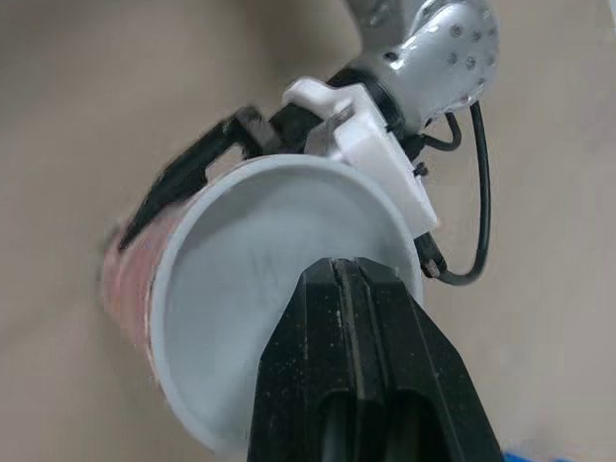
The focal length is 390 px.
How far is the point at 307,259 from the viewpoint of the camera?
0.107 meters

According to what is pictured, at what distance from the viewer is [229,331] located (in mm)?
98

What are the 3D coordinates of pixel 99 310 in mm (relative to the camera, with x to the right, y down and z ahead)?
(-100, 38, 185)

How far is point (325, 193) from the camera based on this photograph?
0.332 ft

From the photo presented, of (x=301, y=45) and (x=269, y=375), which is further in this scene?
(x=301, y=45)

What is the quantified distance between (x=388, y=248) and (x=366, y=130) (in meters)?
0.055

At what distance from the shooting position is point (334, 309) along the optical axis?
0.224 ft

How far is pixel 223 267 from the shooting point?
0.098 meters

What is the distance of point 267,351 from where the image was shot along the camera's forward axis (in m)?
0.063

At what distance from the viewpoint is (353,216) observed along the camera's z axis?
0.344 ft

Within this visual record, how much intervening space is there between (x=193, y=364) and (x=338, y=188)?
55mm

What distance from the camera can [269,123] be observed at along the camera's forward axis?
164mm

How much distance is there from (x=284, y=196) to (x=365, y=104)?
0.068 m

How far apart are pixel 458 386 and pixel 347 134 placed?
10.2 centimetres

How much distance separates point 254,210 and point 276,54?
17.8 cm

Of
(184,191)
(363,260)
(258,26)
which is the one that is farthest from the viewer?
(258,26)

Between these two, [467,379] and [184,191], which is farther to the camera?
[184,191]

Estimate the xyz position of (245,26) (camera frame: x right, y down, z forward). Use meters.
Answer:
(-0.038, -0.122, 0.232)

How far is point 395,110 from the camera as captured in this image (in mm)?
179

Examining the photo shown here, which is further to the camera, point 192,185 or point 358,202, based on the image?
point 192,185

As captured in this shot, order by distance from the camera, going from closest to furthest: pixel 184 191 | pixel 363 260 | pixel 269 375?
1. pixel 269 375
2. pixel 363 260
3. pixel 184 191

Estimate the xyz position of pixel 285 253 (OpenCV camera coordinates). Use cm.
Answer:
(-0.6, 0.6, 10.5)

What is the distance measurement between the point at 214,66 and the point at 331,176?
158 millimetres
